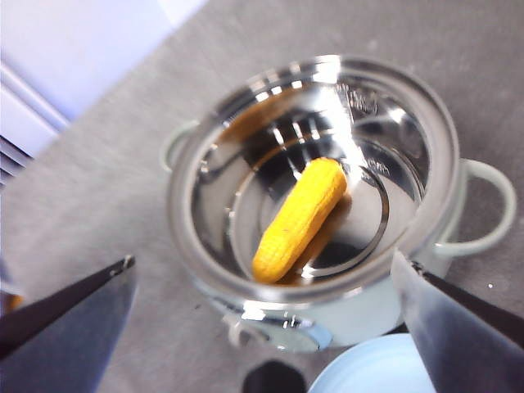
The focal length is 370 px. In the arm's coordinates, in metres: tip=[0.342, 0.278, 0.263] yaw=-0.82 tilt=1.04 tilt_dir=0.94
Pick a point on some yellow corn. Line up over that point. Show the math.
Yellow corn: pixel (299, 217)
Going straight down, the gripper lands at: (347, 383)
Error right in the picture ~ -0.018 m
Error up in the picture ~ 0.119 m
Picture right, in the arm's axes = (cos(yaw), sin(yaw)) = (cos(-0.82), sin(-0.82)) = (0.682, -0.731)
Picture up, in the arm's axes = (-sin(yaw), cos(yaw)) = (0.731, 0.682)
Move = error right * picture right + error up * picture up = -0.018 * (0.682, -0.731) + 0.119 * (0.731, 0.682) = (0.075, 0.094) m
Goal = tip + move = (0.342, 0.278) + (0.075, 0.094) = (0.417, 0.372) m
Length of the move = sqrt(0.075**2 + 0.094**2) = 0.120 m
Lined up already (within 0.02 m)? 0.120 >= 0.02, so no
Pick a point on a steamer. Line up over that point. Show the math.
Steamer: pixel (189, 245)
Going straight down, the gripper lands at: (347, 383)
Error right in the picture ~ -0.102 m
Error up in the picture ~ 0.086 m
Picture right, in the arm's axes = (cos(yaw), sin(yaw)) = (cos(-0.82), sin(-0.82)) = (0.682, -0.731)
Picture up, in the arm's axes = (-sin(yaw), cos(yaw)) = (0.731, 0.682)
Move = error right * picture right + error up * picture up = -0.102 * (0.682, -0.731) + 0.086 * (0.731, 0.682) = (-0.007, 0.133) m
Goal = tip + move = (0.342, 0.278) + (-0.007, 0.133) = (0.335, 0.411) m
Length of the move = sqrt((-0.007)**2 + 0.133**2) = 0.133 m
Lined up already (within 0.02 m)? 0.133 >= 0.02, so no
